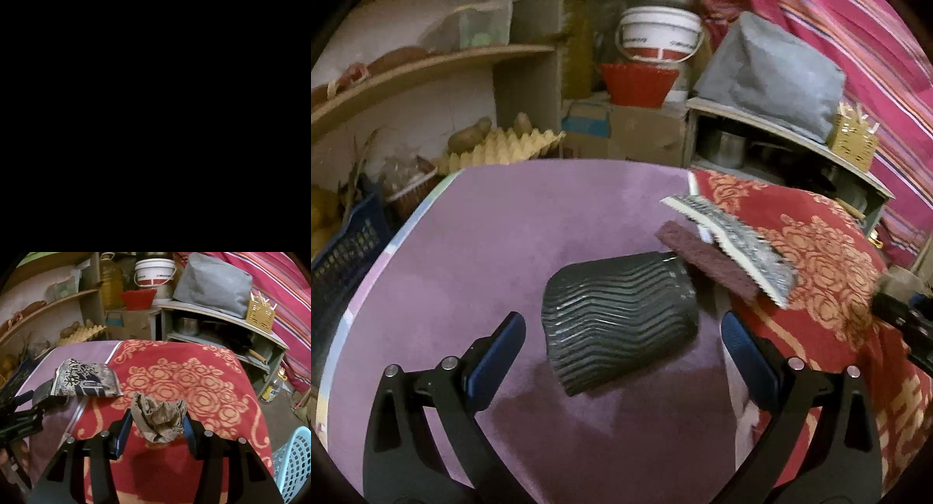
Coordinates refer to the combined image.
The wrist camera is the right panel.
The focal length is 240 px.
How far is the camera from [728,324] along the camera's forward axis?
0.102 meters

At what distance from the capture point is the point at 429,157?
0.460m

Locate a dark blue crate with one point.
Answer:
(338, 252)

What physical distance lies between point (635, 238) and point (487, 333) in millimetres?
142

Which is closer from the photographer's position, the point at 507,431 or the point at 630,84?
the point at 507,431

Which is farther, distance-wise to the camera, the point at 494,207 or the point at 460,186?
the point at 460,186

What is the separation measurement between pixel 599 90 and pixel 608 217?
2.602 ft

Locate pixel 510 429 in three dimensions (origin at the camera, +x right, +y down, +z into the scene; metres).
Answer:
(-0.061, 0.100, 0.092)

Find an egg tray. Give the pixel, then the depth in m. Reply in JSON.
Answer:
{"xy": [497, 149], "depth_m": 0.511}

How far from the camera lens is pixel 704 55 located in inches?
25.12

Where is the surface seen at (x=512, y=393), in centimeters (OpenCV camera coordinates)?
(-6.3, 8.4, 10.9)

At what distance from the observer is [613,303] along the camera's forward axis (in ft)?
0.349

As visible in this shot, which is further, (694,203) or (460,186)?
(460,186)

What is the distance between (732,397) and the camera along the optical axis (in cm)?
11.2

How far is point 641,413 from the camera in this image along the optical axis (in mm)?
108

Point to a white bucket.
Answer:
(658, 32)

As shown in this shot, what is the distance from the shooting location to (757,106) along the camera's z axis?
57.0cm

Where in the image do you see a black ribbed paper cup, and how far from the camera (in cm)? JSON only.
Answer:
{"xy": [618, 317], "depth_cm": 10.3}

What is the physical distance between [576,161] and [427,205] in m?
0.222

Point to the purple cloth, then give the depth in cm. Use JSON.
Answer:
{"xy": [513, 240], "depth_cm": 20.1}

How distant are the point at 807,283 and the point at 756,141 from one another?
0.690m

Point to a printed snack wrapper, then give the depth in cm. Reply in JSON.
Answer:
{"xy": [731, 240], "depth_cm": 11.3}

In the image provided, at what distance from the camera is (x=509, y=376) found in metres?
0.116
